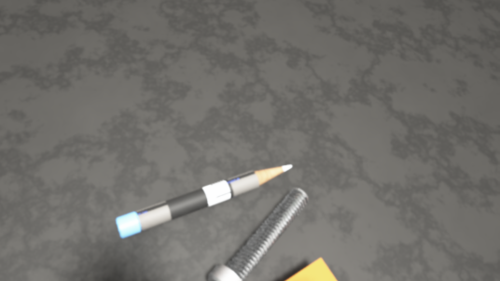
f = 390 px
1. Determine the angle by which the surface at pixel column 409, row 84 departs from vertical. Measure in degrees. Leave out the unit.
90
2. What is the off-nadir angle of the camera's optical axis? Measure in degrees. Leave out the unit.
35
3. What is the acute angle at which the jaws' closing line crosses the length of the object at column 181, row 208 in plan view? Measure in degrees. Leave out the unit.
25
